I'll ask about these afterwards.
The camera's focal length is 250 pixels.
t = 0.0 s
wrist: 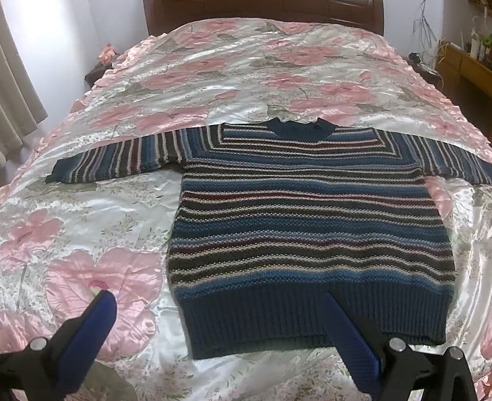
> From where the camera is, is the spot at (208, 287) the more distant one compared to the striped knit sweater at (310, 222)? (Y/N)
N.
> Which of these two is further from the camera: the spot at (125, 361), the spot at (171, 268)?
The spot at (171, 268) is more distant.
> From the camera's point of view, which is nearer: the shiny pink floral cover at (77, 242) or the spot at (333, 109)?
The shiny pink floral cover at (77, 242), I think.
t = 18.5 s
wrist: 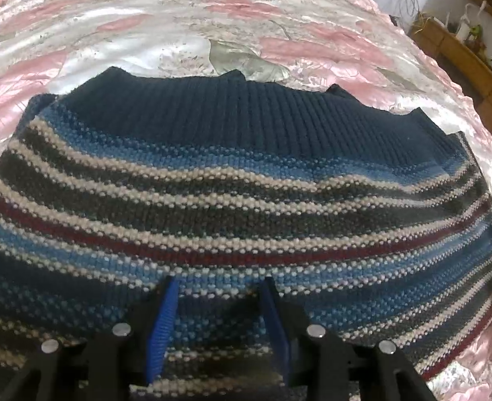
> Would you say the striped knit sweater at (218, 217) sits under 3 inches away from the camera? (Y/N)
N.
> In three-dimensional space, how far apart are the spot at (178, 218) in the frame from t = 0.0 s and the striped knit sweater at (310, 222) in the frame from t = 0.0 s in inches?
I get 8.7 inches.
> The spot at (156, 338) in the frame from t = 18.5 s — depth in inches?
The depth is 2.8 inches.
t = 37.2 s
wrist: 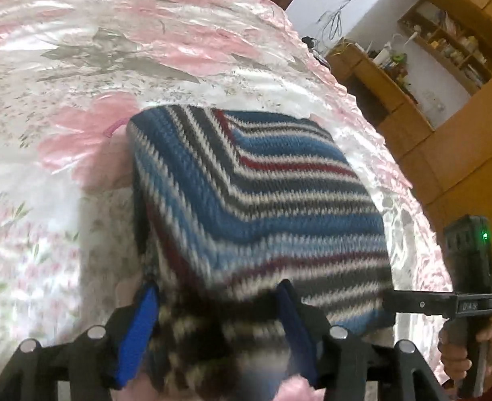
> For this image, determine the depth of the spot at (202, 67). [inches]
Looks like 16.1 inches.
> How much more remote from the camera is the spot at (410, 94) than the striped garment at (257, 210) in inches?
Just about 58.1 inches.
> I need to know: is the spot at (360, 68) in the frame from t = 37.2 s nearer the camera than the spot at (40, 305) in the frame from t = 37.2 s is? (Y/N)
N.
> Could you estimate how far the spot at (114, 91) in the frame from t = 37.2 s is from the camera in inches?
Approximately 10.4 inches.
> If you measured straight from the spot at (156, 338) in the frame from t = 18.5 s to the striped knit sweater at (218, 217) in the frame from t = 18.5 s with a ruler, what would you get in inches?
Roughly 2.9 inches in a straight line.
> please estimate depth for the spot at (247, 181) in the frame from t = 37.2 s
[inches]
7.7 inches.
